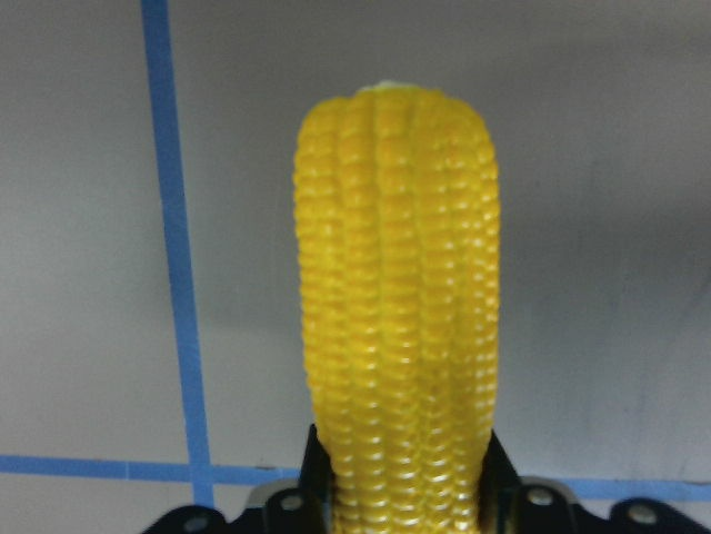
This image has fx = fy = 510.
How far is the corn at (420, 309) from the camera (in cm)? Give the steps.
Physical size ~ 4.6 cm
Edge pixels: (302, 309), (497, 309)
Size in the image = 497 - 302 = 195 px
Distance from the camera = focal length * physical size / size in the image = 510 * 4.6 / 195 = 12.0 cm
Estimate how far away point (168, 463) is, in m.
0.232
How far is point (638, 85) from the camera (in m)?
0.180
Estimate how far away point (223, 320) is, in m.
0.213
